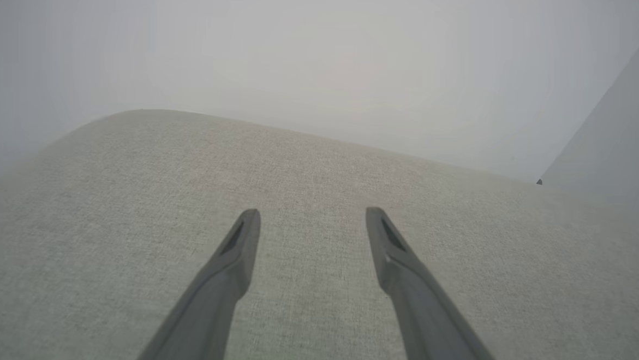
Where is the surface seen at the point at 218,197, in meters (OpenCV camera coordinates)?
(-0.091, 0.016, 0.243)

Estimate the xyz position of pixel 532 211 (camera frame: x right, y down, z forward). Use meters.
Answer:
(0.246, 0.037, 0.310)

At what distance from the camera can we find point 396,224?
24.8 cm

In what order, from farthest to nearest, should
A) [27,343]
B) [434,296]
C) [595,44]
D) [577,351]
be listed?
1. [595,44]
2. [577,351]
3. [27,343]
4. [434,296]

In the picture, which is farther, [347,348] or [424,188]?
[424,188]

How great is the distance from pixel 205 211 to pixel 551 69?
656 millimetres

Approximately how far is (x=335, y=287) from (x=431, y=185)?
0.188m

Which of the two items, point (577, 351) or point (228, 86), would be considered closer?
point (577, 351)

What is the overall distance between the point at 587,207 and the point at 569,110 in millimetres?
319

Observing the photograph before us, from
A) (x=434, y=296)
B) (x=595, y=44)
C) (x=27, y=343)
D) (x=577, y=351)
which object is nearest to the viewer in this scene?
(x=434, y=296)

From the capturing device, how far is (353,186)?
0.287m

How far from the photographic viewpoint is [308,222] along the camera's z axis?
23.3 centimetres

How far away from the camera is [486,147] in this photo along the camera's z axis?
604 millimetres

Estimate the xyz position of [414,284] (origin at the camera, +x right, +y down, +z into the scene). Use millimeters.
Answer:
(25, 27, 72)

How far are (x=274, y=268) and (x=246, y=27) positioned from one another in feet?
1.484

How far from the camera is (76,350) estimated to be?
0.451 ft

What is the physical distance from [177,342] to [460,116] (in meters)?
0.631

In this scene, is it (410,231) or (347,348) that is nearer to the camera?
(347,348)

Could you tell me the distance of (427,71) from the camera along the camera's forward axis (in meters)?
0.519

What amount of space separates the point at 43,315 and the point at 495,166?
0.754 meters

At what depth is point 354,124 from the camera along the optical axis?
58.8cm

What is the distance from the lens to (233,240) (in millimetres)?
88

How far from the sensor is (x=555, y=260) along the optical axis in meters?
0.245
